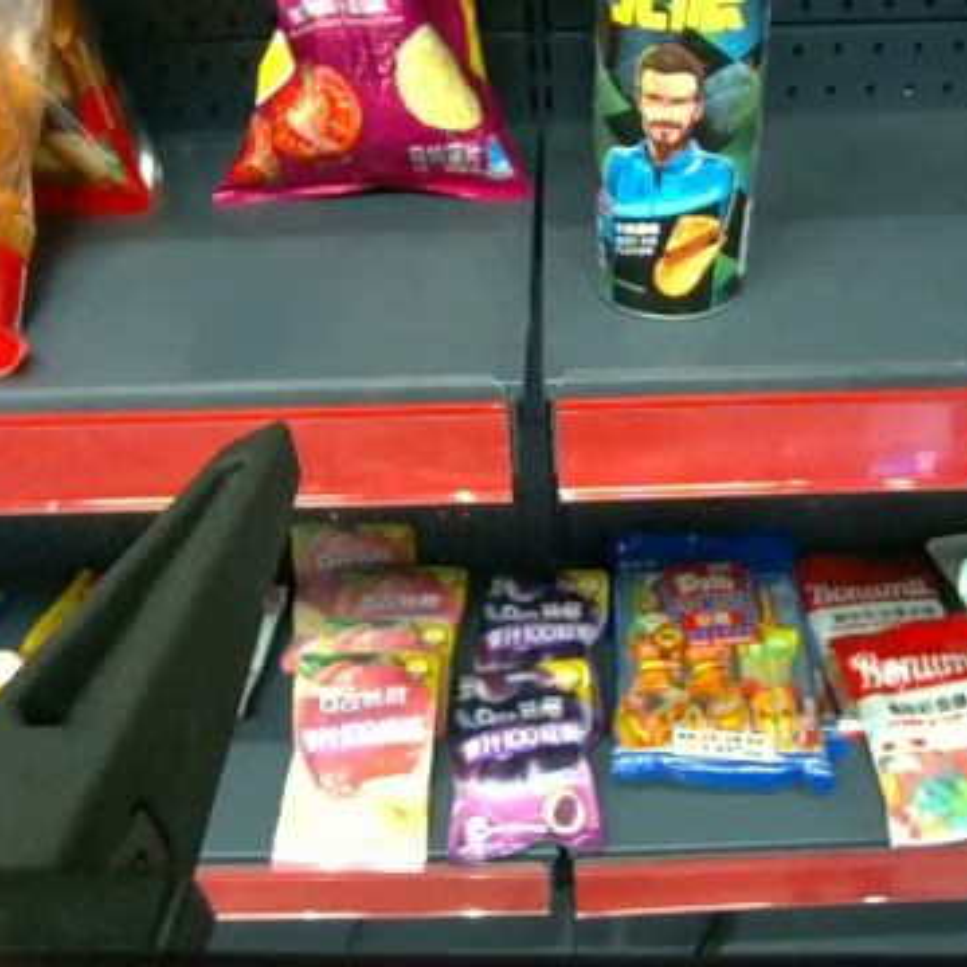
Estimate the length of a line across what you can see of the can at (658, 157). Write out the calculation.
Real span ≈ 6.1 cm
Edges: (597, 155), (753, 161)
Apparent span = √((753 - 597)² + (161 - 155)²) = 156 px
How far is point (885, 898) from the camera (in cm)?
64.9
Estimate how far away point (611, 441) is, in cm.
34.1
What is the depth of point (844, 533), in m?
0.81
